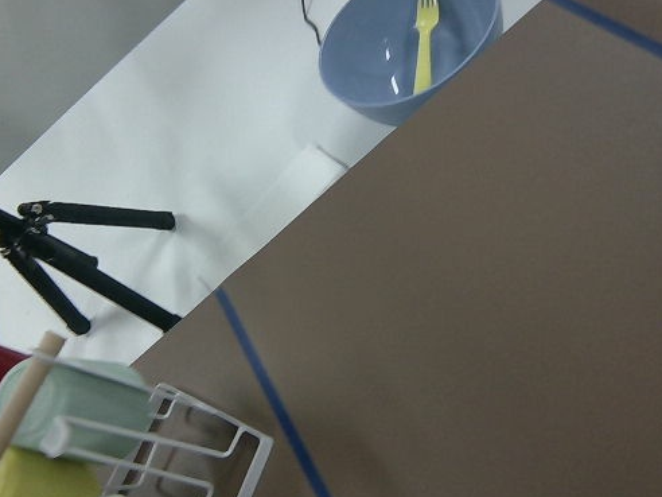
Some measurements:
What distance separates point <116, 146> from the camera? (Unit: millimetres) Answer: 967 millimetres
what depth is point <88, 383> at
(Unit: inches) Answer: 16.4 inches
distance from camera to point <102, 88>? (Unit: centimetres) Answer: 106.7 centimetres
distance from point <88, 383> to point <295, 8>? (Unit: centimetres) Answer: 64.8 centimetres
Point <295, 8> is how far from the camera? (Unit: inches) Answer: 34.9 inches
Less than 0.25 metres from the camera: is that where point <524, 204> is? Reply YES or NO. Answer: NO
